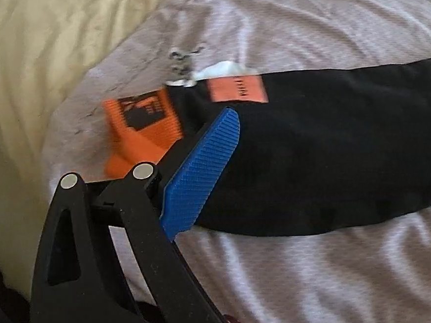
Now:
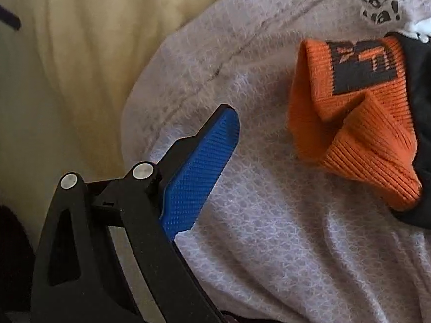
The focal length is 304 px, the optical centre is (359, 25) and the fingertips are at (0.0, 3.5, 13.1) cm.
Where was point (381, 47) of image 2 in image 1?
[154, 96]
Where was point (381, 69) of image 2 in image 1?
[155, 111]
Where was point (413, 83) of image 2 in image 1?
[182, 118]
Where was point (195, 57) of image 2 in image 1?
[68, 121]
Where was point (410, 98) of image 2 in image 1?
[182, 130]
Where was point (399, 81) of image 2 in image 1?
[169, 118]
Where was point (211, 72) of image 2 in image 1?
[76, 129]
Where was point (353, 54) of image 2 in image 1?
[133, 104]
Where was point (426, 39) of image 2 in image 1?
[194, 83]
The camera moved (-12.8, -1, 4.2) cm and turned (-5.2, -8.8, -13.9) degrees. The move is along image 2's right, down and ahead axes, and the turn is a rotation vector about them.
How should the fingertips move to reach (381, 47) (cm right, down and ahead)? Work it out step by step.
Match in image 1: (154, 96)
Lens distortion: too large to triangulate
Depth ≈ 14.7 cm
Right of the camera = (x - centre x) × depth / focal length = (381 - 359) × 14.7 / 304 = 1.1 cm
Down from the camera = (y - centre y) × depth / focal length = (47 - 25) × 14.7 / 304 = 1.1 cm
From the fingertips = (right, down, depth) - fingertips = (1.1, 1.1, 14.7) - (0.0, 3.5, 13.1) = (1.1, -2.4, 1.6) cm
Is that point where the fingertips would close? no
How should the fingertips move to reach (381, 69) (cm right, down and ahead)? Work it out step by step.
Match in image 1: (155, 111)
Lens distortion: too large to triangulate
Depth ≈ 14.2 cm
Right of the camera = (x - centre x) × depth / focal length = (381 - 359) × 14.2 / 304 = 1.0 cm
Down from the camera = (y - centre y) × depth / focal length = (69 - 25) × 14.2 / 304 = 2.1 cm
From the fingertips = (right, down, depth) - fingertips = (1.0, 2.1, 14.2) - (0.0, 3.5, 13.1) = (1.0, -1.4, 1.1) cm
Is that point where the fingertips would close? maybe
